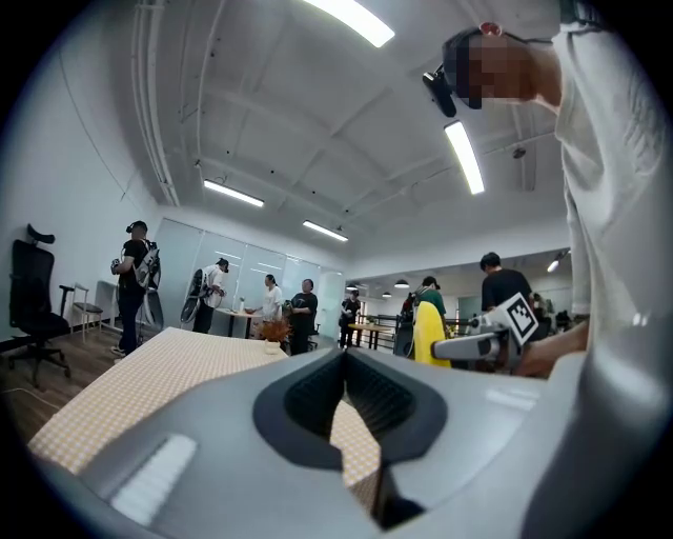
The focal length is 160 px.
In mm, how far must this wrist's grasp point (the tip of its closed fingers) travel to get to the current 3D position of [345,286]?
5483

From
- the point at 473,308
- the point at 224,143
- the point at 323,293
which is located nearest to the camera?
the point at 224,143

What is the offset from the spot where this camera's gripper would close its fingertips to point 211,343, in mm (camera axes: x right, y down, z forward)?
(-798, 418, 661)

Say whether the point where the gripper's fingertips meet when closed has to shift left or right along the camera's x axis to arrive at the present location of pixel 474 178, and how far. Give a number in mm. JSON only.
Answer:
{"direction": "right", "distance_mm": 1776}

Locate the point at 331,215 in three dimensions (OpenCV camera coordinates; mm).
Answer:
(-205, -1393, 4086)

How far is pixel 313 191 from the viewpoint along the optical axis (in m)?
3.68

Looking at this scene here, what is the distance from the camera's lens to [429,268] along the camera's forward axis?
3423 mm

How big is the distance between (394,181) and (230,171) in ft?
11.58

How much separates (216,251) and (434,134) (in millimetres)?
4951

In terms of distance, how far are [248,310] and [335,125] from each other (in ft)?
12.32

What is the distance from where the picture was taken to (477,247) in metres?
2.62

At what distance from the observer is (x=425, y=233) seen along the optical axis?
3.65 m

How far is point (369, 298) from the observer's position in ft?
20.66

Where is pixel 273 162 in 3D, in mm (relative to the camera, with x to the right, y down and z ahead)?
(-1378, -2211, 2843)

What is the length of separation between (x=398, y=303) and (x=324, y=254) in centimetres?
336.8

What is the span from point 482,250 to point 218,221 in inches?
232.65

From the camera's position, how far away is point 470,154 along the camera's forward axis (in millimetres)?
1255

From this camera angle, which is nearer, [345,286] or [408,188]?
[408,188]

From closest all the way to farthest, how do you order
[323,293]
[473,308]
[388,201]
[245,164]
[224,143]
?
[224,143] → [245,164] → [388,201] → [323,293] → [473,308]

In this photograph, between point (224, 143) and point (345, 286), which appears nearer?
point (224, 143)

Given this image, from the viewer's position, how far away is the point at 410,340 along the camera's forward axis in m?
1.82

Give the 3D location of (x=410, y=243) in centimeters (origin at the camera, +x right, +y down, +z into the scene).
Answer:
(186.6, -63.0, 393.7)

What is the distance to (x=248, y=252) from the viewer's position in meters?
3.65

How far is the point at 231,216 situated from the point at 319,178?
2379 millimetres

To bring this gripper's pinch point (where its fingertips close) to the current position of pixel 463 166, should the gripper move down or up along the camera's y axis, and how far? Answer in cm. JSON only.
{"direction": "up", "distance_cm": 129.6}

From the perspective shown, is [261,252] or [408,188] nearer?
[408,188]

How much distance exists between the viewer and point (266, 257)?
12.829ft
